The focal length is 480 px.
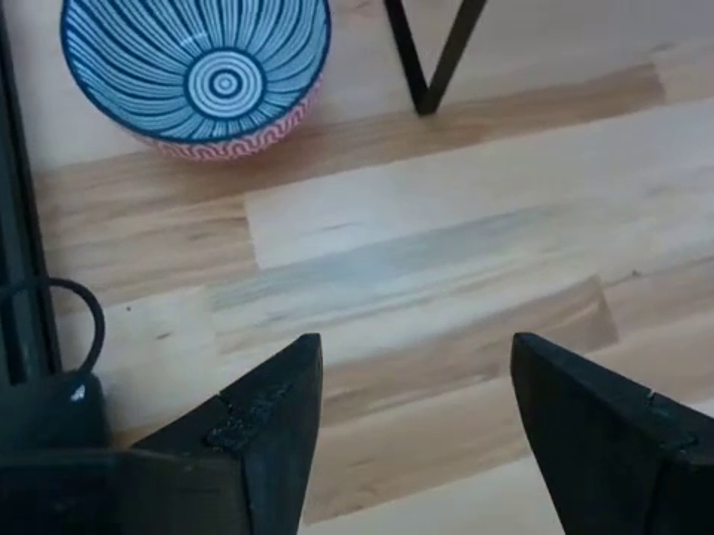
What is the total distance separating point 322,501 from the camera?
246 millimetres

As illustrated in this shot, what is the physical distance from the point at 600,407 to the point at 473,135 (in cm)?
24.1

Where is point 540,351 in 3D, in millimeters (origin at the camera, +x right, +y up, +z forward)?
(36, -16, 92)

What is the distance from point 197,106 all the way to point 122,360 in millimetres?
142

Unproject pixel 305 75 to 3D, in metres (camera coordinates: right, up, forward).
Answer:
(-0.027, 0.103, 0.260)

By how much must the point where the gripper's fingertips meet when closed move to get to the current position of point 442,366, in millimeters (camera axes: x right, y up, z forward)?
(33, -34, 153)

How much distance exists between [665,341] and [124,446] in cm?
30.3

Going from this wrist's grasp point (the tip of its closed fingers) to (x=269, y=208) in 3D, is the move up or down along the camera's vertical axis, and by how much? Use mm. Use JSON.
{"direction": "up", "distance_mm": 53}

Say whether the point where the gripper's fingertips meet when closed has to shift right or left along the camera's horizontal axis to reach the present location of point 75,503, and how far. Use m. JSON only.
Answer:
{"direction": "left", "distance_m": 0.035}

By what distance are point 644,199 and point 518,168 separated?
0.082 metres

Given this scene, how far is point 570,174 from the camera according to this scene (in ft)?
0.942

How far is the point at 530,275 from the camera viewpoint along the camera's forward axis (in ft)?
0.899

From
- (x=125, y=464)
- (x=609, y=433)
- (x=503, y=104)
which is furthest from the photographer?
(x=503, y=104)

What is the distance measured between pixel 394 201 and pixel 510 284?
0.082 metres

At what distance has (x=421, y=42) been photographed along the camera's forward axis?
296mm

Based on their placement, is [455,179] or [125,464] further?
[455,179]

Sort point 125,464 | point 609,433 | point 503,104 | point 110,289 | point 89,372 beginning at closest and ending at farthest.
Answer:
point 125,464 < point 609,433 < point 89,372 < point 110,289 < point 503,104

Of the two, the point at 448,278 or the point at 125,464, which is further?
the point at 448,278

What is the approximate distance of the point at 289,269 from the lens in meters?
0.265

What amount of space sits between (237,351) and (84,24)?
0.172 metres

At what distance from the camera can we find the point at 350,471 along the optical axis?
24.9cm

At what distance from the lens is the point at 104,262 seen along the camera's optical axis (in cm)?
26.0

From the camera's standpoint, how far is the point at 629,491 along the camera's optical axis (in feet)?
0.211

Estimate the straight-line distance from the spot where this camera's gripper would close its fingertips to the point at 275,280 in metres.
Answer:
0.166

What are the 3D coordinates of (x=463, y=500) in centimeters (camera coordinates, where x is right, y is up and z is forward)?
(5.6, -12.3, 25.0)

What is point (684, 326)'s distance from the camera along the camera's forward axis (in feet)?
0.902
